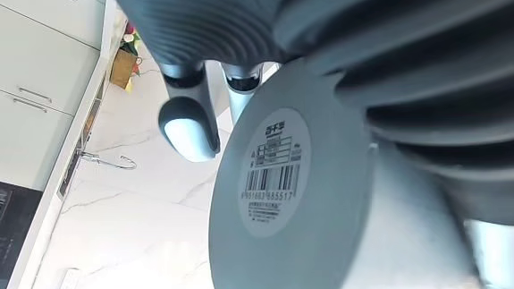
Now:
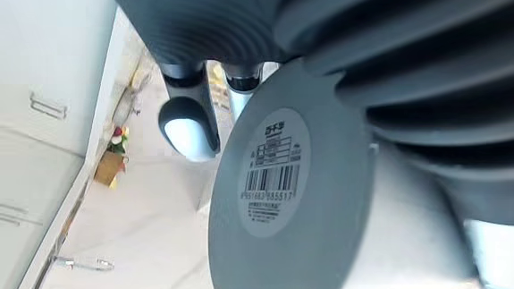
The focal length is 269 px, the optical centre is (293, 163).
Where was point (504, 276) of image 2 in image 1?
on the gripper
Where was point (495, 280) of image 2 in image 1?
on the gripper
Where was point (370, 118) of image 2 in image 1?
on the gripper
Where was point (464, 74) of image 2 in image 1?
on the gripper
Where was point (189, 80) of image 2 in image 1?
on the gripper
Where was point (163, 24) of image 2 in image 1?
on the gripper
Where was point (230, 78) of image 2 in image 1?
on the gripper
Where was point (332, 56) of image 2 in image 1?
on the gripper
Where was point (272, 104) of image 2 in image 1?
on the gripper
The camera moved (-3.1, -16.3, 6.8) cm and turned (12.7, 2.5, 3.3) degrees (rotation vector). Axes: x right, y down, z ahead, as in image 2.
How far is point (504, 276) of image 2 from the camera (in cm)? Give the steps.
Match in image 1: it moves with the camera, so can't triangulate
Depth by eye: about 7.2 cm
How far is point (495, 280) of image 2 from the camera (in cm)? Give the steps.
Match in image 1: it moves with the camera, so can't triangulate
Depth by eye: about 7.5 cm
